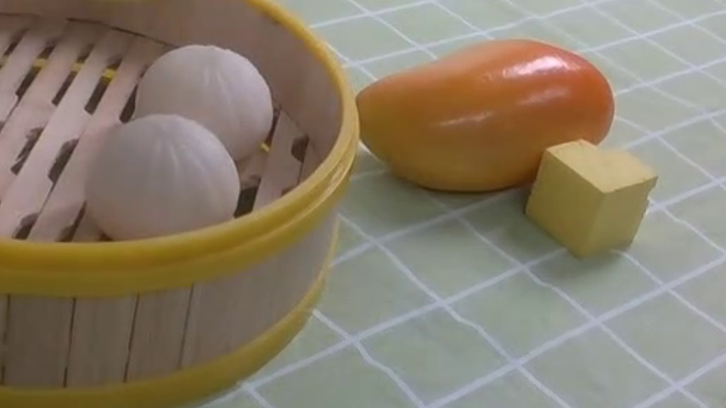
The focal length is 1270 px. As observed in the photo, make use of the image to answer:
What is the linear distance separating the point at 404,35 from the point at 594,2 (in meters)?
0.15

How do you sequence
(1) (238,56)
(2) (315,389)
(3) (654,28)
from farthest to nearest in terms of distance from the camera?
1. (3) (654,28)
2. (1) (238,56)
3. (2) (315,389)

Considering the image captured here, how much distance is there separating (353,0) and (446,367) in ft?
0.97

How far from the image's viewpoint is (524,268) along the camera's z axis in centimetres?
51.6

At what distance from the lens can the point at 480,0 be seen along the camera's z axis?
729mm

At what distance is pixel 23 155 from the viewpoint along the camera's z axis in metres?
0.46

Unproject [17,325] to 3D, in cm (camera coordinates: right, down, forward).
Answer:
(-10.1, 3.6, 36.8)

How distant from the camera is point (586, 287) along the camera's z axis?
0.52 m

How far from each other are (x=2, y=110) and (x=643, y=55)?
0.38m

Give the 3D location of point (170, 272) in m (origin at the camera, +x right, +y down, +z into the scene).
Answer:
(-0.057, 0.020, 0.374)

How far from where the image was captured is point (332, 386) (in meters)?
0.43

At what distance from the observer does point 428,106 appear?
52.3 cm

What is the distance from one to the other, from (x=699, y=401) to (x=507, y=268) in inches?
3.56

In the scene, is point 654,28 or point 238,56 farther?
point 654,28

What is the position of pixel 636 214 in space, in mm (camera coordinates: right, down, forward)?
(114, 4, 538)

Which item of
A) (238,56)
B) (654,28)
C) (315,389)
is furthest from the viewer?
(654,28)

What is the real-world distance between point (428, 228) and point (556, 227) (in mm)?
55

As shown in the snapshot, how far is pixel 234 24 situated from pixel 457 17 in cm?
20.7

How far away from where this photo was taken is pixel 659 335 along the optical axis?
0.50 m

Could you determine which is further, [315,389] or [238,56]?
[238,56]

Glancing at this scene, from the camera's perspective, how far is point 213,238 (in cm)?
37.9

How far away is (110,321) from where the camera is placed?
37.7 centimetres
